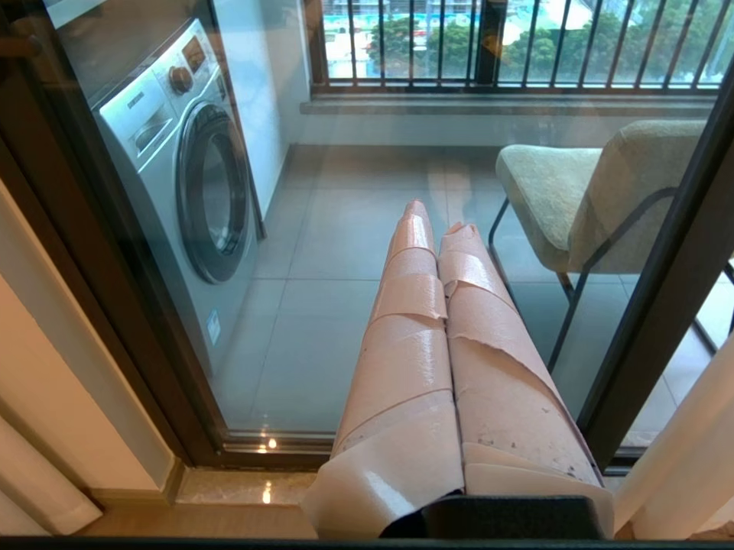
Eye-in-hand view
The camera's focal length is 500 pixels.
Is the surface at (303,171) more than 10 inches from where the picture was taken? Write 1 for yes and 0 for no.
1
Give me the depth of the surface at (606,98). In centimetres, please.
roughly 65.0 centimetres
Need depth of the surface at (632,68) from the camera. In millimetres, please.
roughly 615 millimetres
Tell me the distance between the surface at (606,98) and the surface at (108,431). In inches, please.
roughly 40.8 inches
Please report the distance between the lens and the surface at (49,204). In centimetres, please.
roughly 71.9 centimetres
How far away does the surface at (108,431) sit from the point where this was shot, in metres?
roughly 0.968 metres
